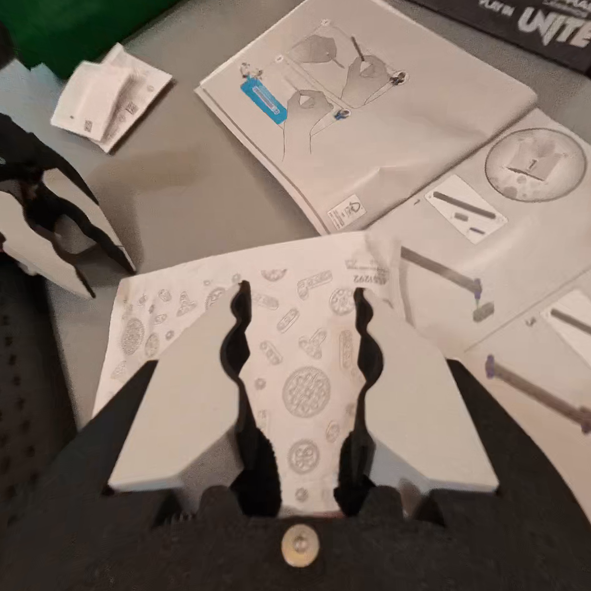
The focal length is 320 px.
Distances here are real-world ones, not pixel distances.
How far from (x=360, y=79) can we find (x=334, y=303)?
0.228 meters

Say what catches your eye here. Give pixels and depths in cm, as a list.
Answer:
- small white leaflet [110, 103]: 36.6 cm
- grey table [181, 174]: 33.7 cm
- open instruction booklet [371, 116]: 28.7 cm
- white paper parts bag [296, 360]: 20.6 cm

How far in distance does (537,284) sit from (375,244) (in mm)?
112

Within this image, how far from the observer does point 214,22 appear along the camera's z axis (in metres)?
0.400

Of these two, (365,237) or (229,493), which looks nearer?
(229,493)

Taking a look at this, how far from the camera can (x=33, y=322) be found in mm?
304

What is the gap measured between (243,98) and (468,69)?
20.4 centimetres

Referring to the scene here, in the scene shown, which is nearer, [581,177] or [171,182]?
[581,177]

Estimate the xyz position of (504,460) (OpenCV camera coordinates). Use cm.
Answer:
(4.3, 3.4, 6.1)

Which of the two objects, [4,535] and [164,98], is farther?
[164,98]

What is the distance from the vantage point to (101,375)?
0.275 metres

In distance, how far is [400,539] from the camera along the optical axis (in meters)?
0.046

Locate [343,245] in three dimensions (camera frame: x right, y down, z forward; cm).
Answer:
(3.3, -3.2, 21.8)

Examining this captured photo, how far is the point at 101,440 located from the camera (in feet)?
0.225

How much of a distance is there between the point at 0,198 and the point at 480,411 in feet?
1.083

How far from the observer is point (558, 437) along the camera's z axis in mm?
180

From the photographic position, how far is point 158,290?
27.0 centimetres

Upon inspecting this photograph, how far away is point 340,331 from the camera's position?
20.3 cm
